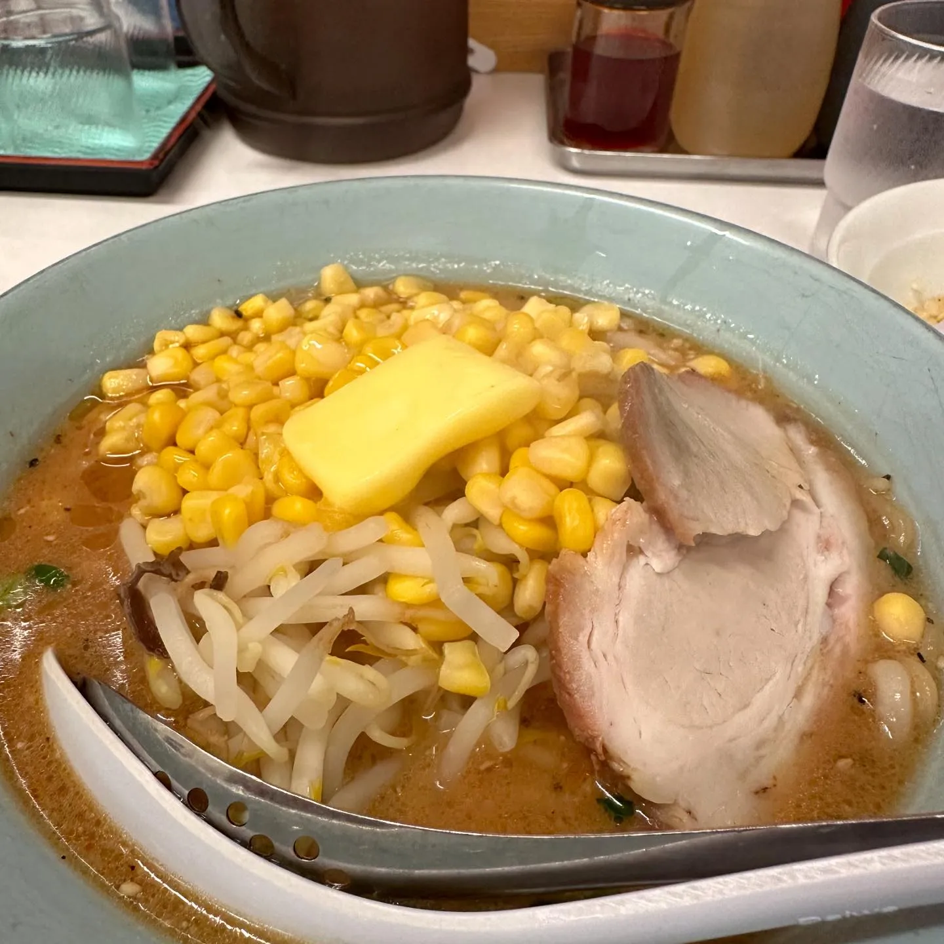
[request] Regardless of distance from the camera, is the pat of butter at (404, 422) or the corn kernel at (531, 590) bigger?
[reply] The pat of butter.
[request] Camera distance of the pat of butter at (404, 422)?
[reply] 20.7 cm.
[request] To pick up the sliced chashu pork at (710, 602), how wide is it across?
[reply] 7.5 cm.
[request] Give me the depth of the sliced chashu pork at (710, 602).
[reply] 20.8 cm.
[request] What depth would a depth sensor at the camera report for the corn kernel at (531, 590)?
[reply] 20.5 cm.
